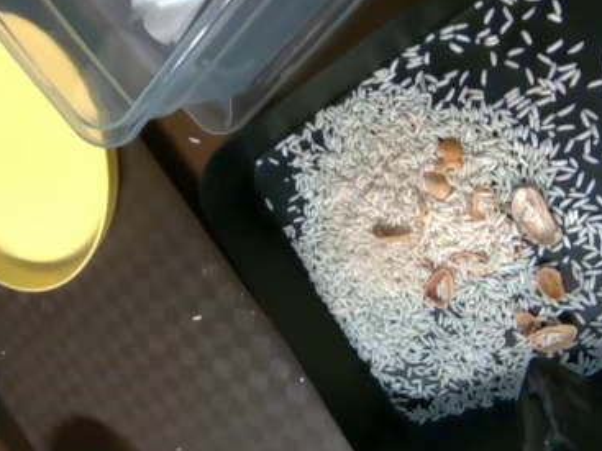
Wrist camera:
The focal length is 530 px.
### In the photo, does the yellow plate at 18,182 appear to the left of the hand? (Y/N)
Y.

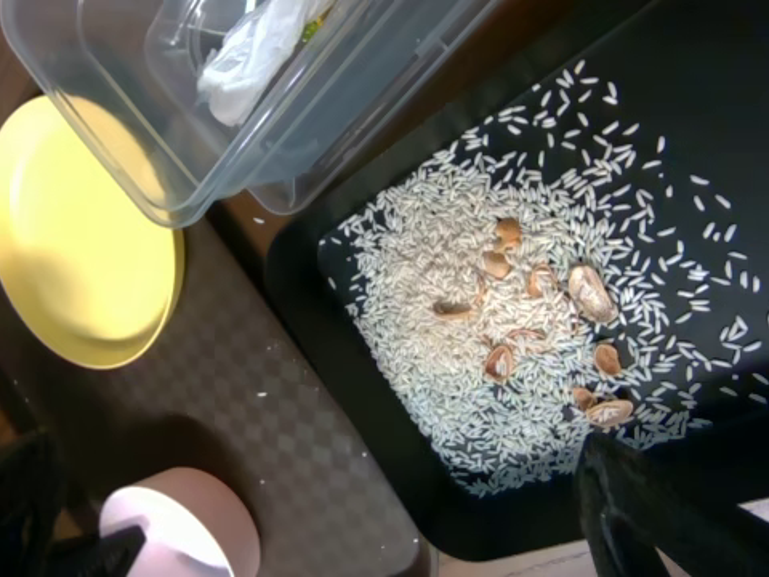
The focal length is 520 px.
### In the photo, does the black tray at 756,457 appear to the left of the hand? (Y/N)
N.

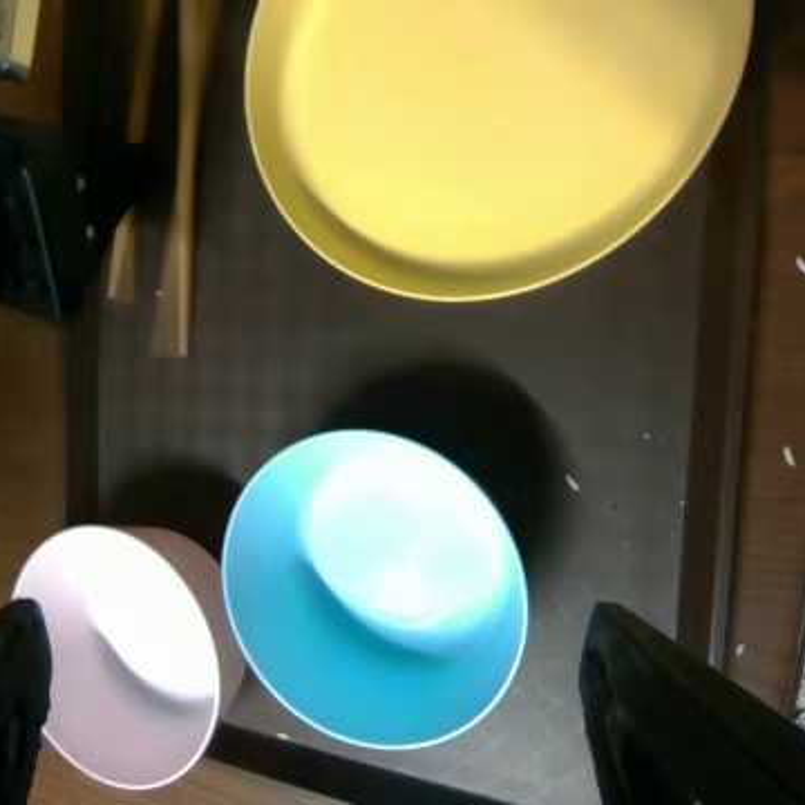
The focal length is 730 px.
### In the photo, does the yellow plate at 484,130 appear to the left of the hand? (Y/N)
N.

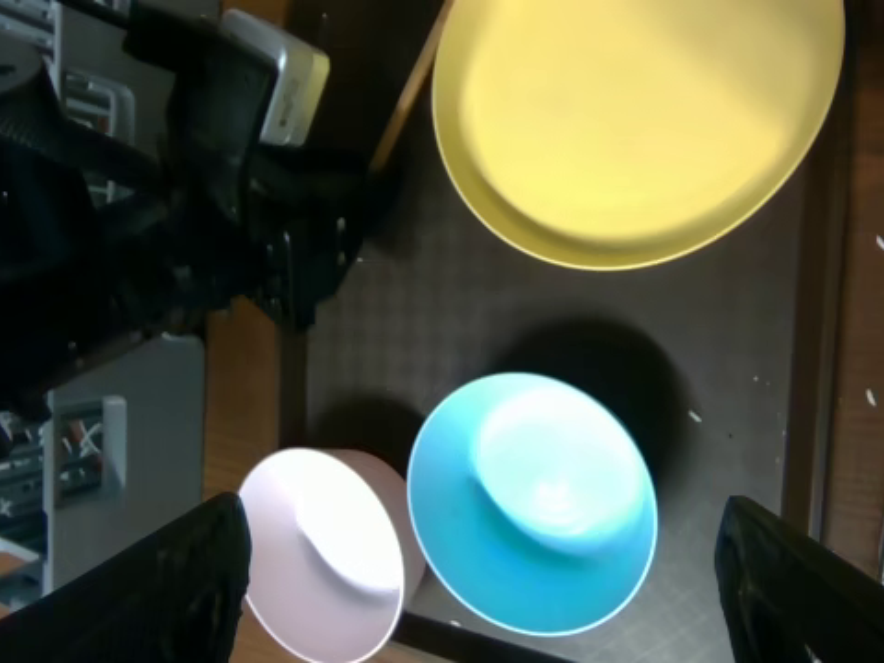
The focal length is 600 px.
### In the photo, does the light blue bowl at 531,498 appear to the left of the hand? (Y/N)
N.

